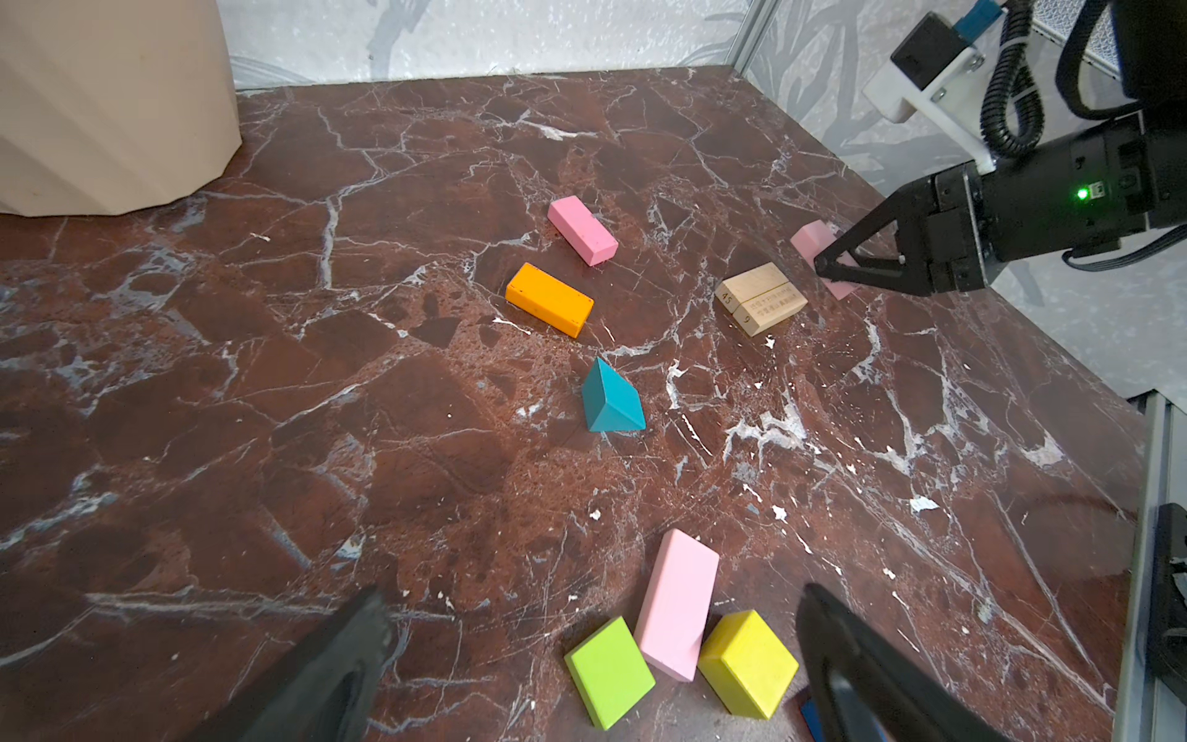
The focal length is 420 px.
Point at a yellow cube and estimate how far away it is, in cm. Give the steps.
Pixel: (748, 666)
Opposite edges: (716, 692), (779, 640)
Apparent size = sqrt((779 - 716)^2 + (692 - 640)^2) = 82 px
Actual size: about 3.9 cm
Distance = focal length * actual size / apparent size = 420 * 3.9 / 82 = 20.0 cm
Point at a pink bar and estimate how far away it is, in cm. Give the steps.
Pixel: (674, 614)
Opposite edges: (644, 597), (707, 611)
Apparent size = sqrt((707 - 644)^2 + (611 - 597)^2) = 65 px
Actual size: about 3.4 cm
Distance = focal length * actual size / apparent size = 420 * 3.4 / 65 = 22.0 cm
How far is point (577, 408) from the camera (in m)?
0.274
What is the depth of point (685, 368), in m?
0.318
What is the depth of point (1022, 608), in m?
0.291
